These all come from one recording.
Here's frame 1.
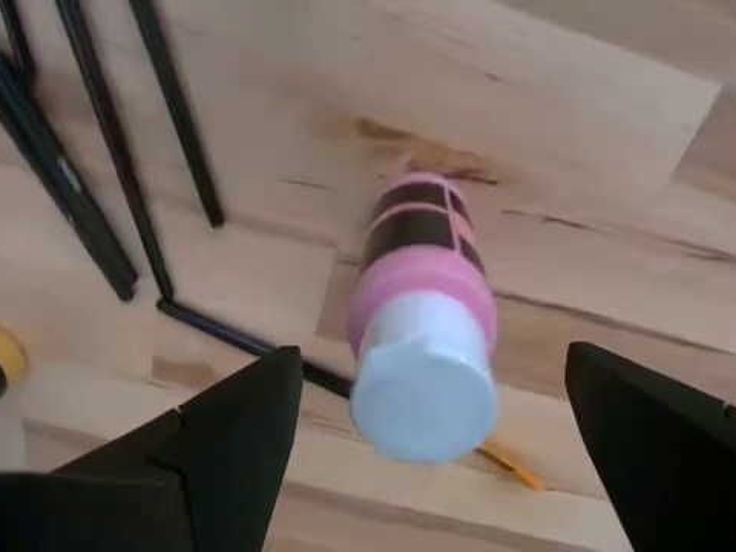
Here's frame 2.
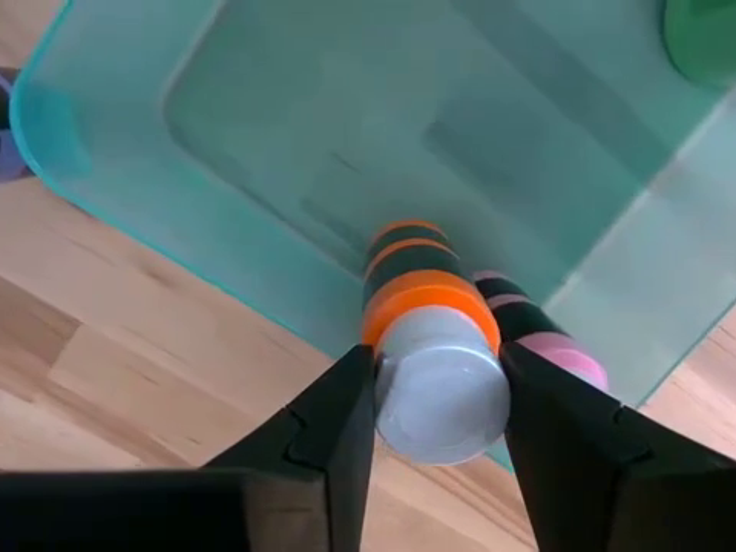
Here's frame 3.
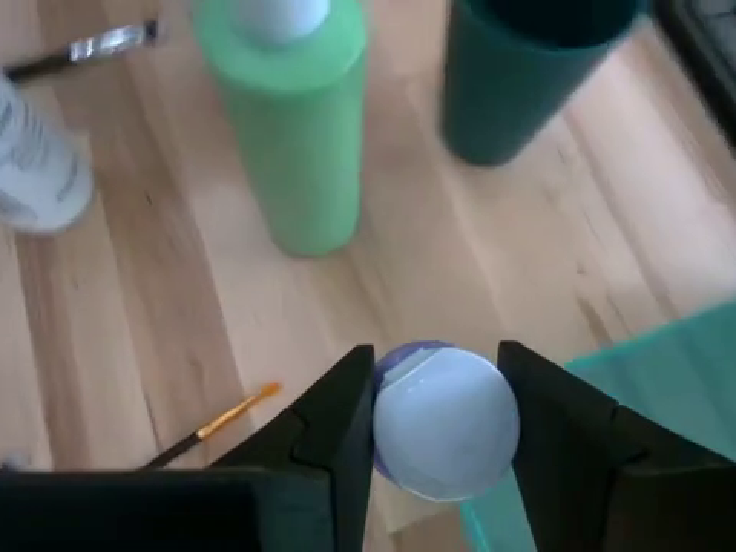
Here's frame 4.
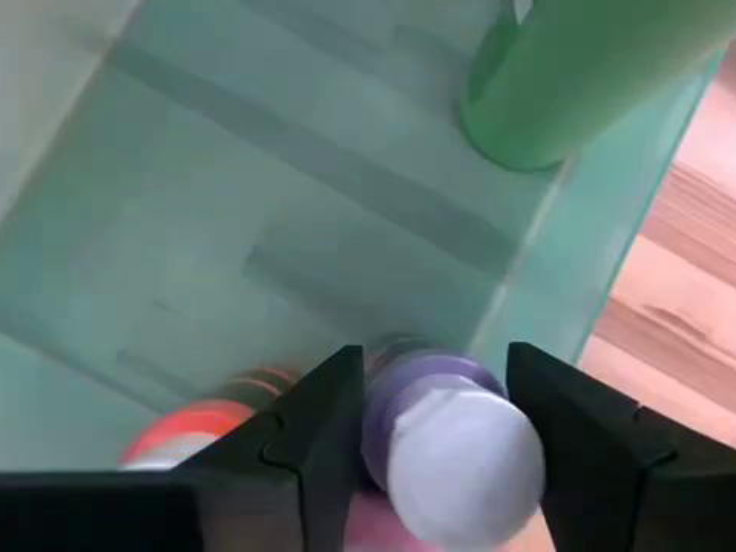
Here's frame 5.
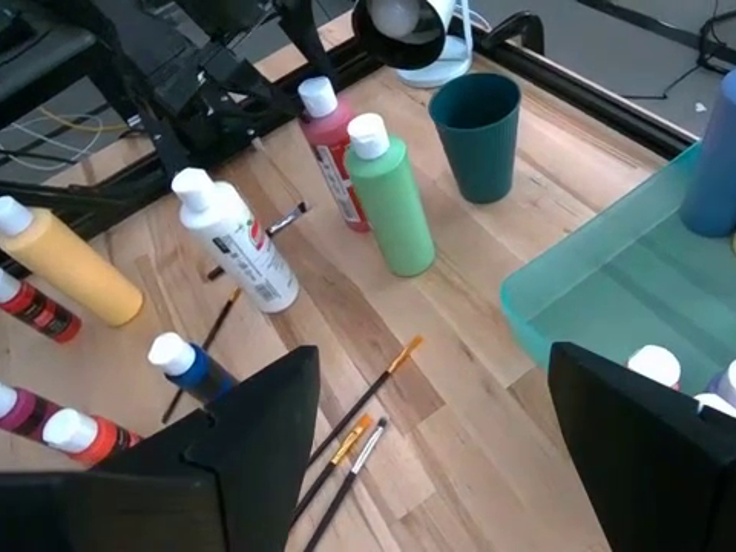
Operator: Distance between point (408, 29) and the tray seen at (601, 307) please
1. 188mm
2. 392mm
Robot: 2
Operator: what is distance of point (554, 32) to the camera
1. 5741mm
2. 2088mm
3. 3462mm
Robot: 2
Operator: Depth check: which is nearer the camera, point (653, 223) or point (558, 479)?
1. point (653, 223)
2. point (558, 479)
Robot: 2
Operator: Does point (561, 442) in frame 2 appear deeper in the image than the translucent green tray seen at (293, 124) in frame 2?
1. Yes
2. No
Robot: 2
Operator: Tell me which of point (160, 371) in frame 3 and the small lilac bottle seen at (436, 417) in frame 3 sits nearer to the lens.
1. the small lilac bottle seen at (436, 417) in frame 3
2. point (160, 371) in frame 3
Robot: 1
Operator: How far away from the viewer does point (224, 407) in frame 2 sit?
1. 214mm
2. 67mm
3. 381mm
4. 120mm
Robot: 1
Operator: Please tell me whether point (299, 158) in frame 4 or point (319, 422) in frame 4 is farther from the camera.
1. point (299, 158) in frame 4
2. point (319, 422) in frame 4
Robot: 1
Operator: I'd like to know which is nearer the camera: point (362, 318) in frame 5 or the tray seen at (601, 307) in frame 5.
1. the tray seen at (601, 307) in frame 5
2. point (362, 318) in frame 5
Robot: 1
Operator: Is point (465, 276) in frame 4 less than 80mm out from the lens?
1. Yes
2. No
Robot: 2
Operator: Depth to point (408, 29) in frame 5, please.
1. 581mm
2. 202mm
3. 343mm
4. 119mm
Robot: 1
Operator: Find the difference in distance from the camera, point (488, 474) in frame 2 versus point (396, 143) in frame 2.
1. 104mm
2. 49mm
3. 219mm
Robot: 2
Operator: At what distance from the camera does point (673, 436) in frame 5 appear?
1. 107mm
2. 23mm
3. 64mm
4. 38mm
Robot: 3
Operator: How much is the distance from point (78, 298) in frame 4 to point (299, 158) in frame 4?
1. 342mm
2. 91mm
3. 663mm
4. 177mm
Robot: 2
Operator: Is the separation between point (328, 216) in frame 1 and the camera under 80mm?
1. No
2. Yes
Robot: 1
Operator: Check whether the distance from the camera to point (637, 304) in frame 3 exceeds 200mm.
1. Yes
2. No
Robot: 1
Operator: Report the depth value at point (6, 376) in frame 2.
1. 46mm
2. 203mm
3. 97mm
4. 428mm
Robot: 2
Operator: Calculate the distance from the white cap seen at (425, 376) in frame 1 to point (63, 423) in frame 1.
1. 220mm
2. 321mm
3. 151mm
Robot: 1
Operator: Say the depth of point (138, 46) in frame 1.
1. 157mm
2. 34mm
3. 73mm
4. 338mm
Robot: 1
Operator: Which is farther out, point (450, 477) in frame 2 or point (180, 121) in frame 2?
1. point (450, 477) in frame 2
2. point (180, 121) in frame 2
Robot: 1
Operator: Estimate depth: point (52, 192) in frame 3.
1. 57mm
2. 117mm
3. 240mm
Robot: 3
